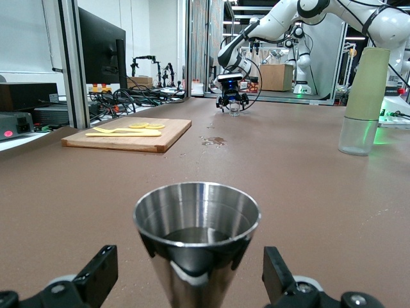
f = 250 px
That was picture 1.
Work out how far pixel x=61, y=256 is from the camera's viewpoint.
~22.7 centimetres

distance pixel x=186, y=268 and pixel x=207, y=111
~112.8 centimetres

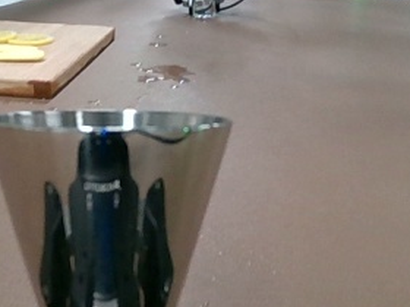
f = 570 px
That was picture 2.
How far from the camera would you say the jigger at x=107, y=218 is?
~10.2 centimetres

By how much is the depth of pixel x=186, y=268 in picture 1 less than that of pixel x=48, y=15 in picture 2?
92.7 centimetres

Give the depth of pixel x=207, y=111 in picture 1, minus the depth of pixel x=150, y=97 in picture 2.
63.8 centimetres

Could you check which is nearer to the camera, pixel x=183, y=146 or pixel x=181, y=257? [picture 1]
pixel x=181, y=257

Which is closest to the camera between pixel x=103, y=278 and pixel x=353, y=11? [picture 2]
pixel x=103, y=278

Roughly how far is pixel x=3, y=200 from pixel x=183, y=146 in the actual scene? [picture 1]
~35.3 centimetres

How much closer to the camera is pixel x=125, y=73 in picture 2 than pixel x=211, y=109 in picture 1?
61.4 centimetres

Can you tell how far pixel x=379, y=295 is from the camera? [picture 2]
~27.1 centimetres

